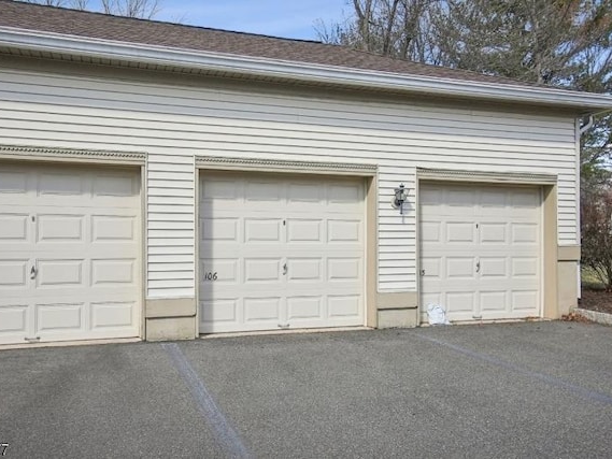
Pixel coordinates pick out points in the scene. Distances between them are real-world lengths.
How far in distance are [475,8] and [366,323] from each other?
13862 mm

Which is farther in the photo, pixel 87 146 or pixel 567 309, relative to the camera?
pixel 567 309

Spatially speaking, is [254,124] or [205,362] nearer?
[205,362]

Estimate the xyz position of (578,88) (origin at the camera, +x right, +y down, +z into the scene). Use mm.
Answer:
(8392, -4347, 18275)

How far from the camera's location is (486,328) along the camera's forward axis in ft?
28.3

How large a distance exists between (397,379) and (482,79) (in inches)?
234

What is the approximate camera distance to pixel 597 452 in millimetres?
4029

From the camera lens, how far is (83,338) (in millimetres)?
7264

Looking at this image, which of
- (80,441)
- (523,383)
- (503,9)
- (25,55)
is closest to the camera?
(80,441)

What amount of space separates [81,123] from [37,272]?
1.89 m

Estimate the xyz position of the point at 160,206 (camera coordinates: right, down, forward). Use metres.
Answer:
(-1.83, -0.28, 7.36)

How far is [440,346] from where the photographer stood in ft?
24.0

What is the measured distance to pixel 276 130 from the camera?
7939 millimetres

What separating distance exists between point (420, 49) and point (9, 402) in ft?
60.5

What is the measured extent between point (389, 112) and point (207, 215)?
119 inches

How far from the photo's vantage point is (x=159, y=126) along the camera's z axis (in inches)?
291

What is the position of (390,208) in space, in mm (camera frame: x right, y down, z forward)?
(1220, -309, 8463)

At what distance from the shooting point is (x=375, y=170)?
27.6 ft

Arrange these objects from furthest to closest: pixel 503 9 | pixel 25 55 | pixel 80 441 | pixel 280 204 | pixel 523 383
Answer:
pixel 503 9
pixel 280 204
pixel 25 55
pixel 523 383
pixel 80 441

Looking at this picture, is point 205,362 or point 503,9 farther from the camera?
point 503,9

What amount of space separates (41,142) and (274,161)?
9.51 ft

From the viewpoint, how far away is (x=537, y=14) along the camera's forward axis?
1808 cm

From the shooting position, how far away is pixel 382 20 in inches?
813
